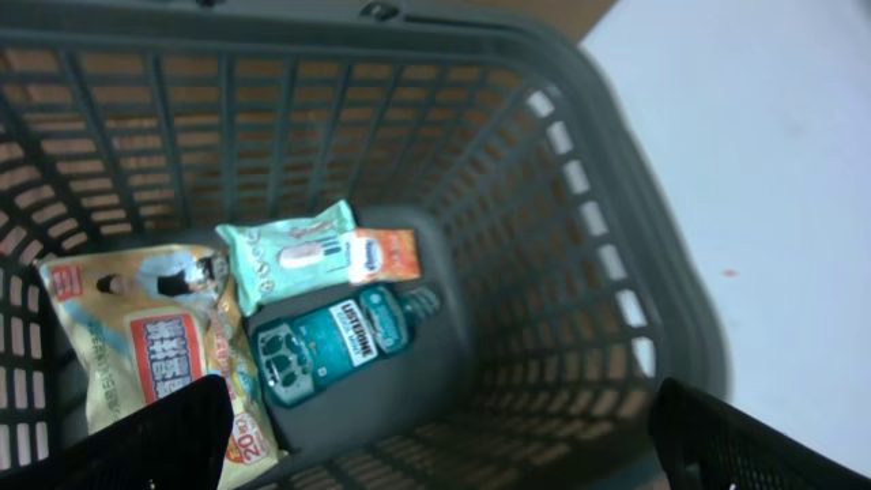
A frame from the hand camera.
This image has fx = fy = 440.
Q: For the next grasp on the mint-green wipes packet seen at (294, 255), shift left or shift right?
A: Left.
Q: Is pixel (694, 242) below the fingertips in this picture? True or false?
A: False.
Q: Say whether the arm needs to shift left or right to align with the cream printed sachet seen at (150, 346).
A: Left.
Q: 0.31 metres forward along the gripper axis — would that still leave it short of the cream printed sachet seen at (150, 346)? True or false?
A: False.
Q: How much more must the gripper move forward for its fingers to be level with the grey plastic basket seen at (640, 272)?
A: About 19.4 centimetres.
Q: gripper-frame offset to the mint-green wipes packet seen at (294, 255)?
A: Left: 13.4 centimetres; down: 11.6 centimetres; forward: 29.3 centimetres.
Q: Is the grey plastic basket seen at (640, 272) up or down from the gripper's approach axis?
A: Down.
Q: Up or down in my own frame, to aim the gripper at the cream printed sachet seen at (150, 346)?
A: Down.
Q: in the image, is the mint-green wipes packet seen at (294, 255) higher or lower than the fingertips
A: Higher.
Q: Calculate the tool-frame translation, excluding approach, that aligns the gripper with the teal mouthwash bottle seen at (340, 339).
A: Left: 8.8 centimetres; down: 17.6 centimetres.
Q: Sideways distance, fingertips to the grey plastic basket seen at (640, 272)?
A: Right: 13.8 centimetres.
